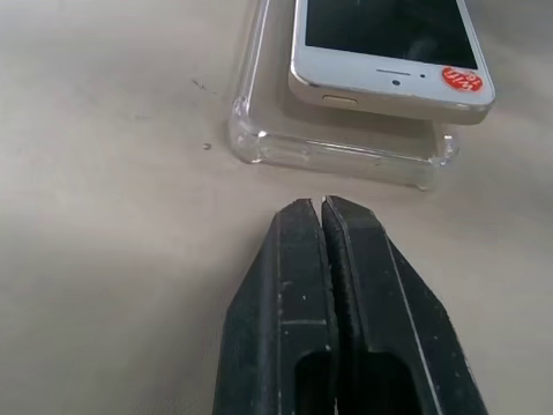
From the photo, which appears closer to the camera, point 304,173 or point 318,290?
point 318,290

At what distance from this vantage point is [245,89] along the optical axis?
0.401 feet

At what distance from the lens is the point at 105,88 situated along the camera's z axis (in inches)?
4.77

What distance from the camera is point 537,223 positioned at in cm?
11.3

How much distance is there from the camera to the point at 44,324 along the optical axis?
8.6cm

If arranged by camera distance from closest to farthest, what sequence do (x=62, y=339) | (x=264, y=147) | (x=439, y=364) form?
(x=439, y=364) → (x=62, y=339) → (x=264, y=147)

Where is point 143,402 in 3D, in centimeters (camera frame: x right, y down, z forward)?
(-2.3, 3.4, 7.9)

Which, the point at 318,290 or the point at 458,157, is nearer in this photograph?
the point at 318,290

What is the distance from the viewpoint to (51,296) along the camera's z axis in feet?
0.291

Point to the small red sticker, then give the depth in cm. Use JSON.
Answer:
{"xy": [461, 79], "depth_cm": 11.3}

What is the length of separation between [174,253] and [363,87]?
0.058 meters

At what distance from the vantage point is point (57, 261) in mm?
93

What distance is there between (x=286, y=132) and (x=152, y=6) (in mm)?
70

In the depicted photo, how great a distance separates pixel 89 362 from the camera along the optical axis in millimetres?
83

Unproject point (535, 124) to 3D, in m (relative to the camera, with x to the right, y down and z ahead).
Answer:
(0.077, -0.025, 0.134)

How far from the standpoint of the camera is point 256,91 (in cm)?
12.0

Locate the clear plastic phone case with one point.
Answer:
(263, 120)

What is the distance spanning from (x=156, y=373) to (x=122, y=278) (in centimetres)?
2.1
